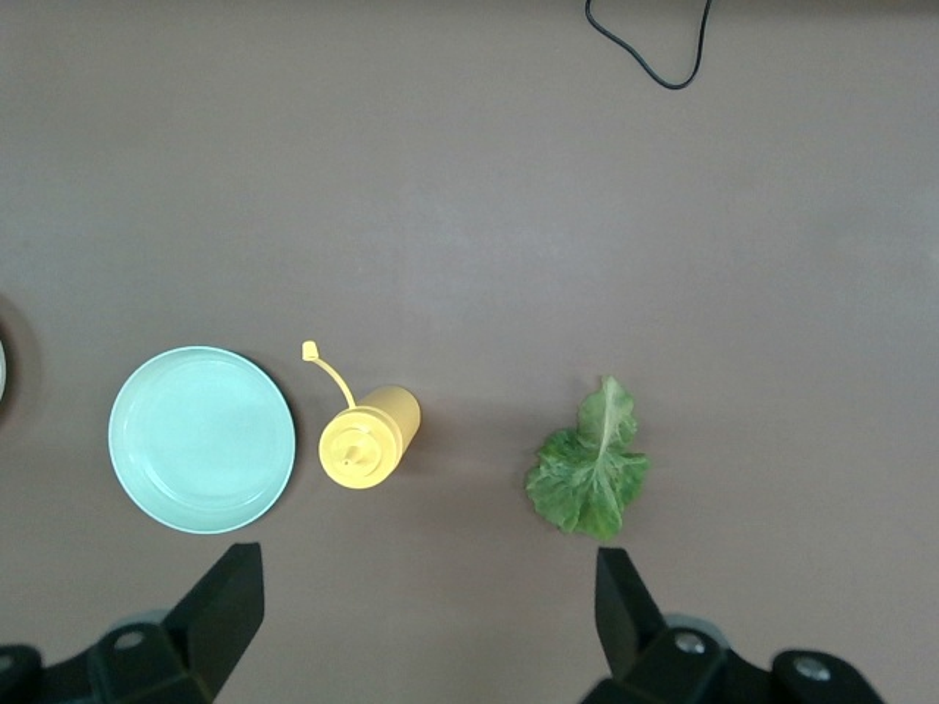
Q1. Which horizontal direction must the plate seen at 200,429 itself travel to be centred in the picture?
Options: right | left
A1. right

Q2. If the robot picked up the yellow squeeze bottle, which horizontal direction would it need to carry it to reach the plate seen at 200,429?
Options: left | right
A2. left

Q3. Which direction, right or left, gets the plate seen at 200,429 over to the lettuce leaf?
Options: left | right
A3. right

Q4. Based on the image, is the plate seen at 200,429 less than 0.1 m across?
Options: Yes | No
A4. No

Q5. Can you tell me if the lettuce leaf is narrow enough for a gripper that opens to 0.2 m?
Options: Yes | No
A5. Yes

